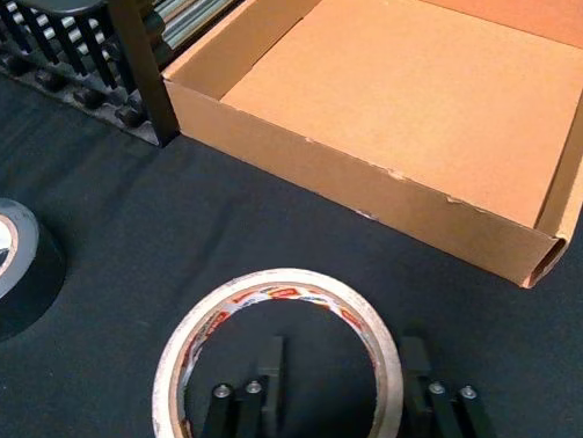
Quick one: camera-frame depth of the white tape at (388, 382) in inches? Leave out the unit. 6.8
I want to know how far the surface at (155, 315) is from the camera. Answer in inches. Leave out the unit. 7.9
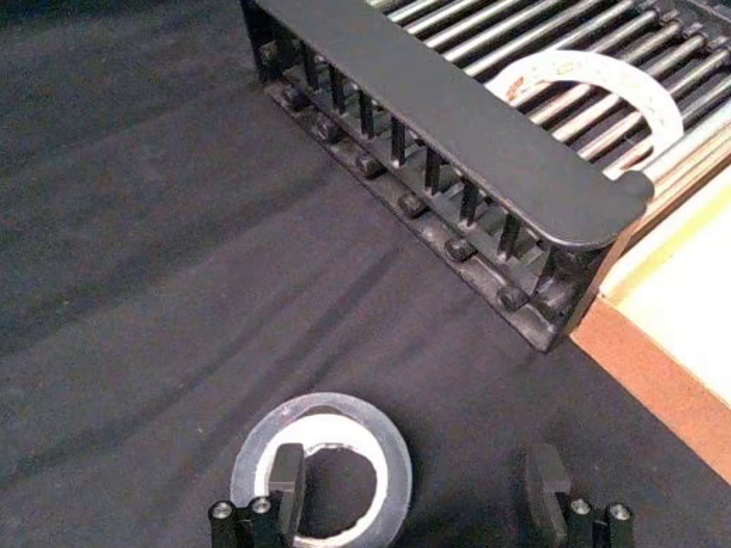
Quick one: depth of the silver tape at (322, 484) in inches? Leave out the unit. 8.0
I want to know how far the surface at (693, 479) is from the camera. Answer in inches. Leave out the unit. 7.6
